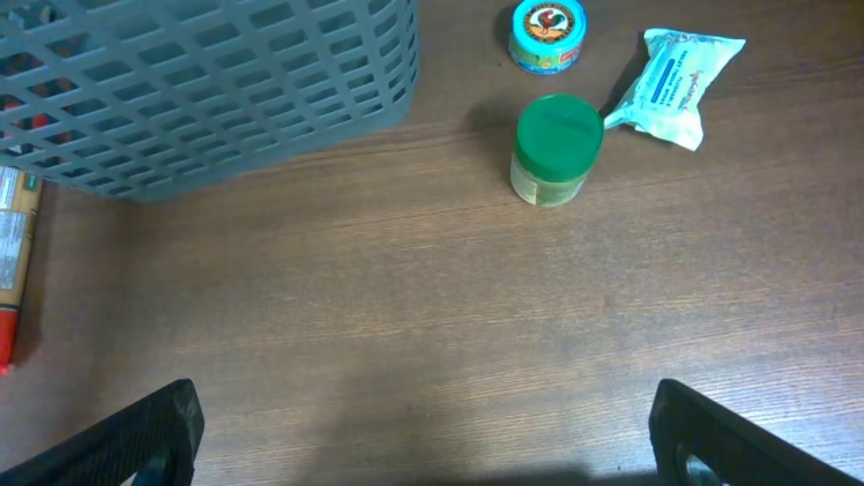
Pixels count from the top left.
Prompt: If the gripper moved right, as seen from its wrist camera, would that carry it toward the green-lidded jar?
Response: Yes.

Prompt: If a scanner swept across the photo starting from its left edge, which would it reach first, the white-green packet near x=691, y=56 or the green-lidded jar?
Response: The green-lidded jar.

Prompt: A vertical line starts at the photo's centre and slides sideways. To cross the white-green packet near x=691, y=56 before reaching a side edge, which way should it slide, left or right?
Response: Right.

